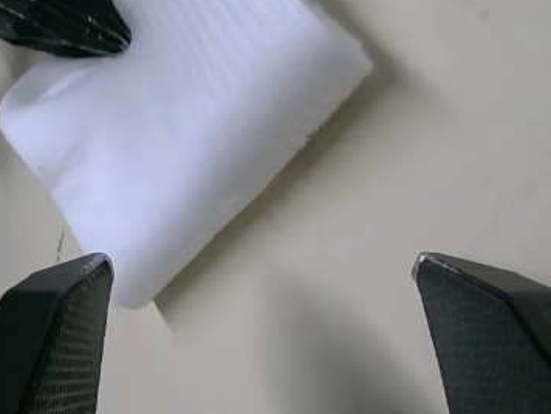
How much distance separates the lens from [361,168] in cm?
13.1

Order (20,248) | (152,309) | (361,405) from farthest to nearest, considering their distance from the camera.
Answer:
1. (20,248)
2. (152,309)
3. (361,405)

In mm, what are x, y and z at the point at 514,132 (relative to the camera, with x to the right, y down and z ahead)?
(44, -14, 116)

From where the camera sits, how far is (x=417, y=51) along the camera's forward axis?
131mm

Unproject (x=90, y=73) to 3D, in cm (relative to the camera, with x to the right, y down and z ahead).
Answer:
(-5.7, -4.1, 18.1)

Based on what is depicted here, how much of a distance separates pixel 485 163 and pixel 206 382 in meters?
0.077

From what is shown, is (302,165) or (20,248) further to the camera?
(20,248)

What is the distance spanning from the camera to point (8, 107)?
196 mm

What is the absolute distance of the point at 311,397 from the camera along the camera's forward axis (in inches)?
4.88

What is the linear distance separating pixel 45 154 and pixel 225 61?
70 millimetres

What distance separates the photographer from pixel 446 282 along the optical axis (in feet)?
0.343

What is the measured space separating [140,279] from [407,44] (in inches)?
3.27

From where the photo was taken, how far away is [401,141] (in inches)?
5.01

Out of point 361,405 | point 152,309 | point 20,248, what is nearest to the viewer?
point 361,405

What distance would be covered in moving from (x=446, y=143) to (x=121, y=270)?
82mm

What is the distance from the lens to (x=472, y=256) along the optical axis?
0.111 metres

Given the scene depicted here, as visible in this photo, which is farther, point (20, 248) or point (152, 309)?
point (20, 248)

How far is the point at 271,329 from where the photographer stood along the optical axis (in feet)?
0.439

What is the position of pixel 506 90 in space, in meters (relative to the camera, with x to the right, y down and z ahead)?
(0.043, -0.022, 0.119)

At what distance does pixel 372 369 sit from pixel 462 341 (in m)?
0.025

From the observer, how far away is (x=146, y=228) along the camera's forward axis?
0.484 ft

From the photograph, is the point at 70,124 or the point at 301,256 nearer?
the point at 301,256

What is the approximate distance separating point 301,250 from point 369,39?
1.95 inches
